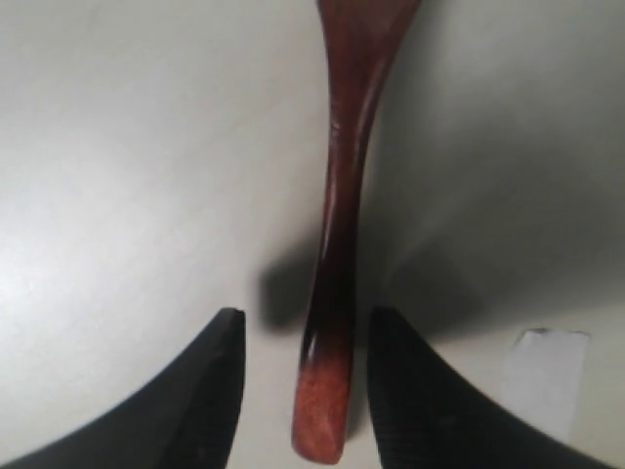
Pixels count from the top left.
Q1. Check whether the distance from the camera to pixel [604, 351] is below 7.9 centimeters.
A1. no

Q2. Check whether the distance from the camera to pixel [385, 74] is below 20 centimeters.
A2. yes

Q3. Check whether the distance from the camera to pixel [343, 396] is below 29 centimeters.
A3. yes

Q4. Check whether the distance from the camera to pixel [214, 308] is below 30 centimeters.
A4. yes

Q5. Check whether the distance from the camera to pixel [256, 271] is below 7.5 centimeters.
A5. no

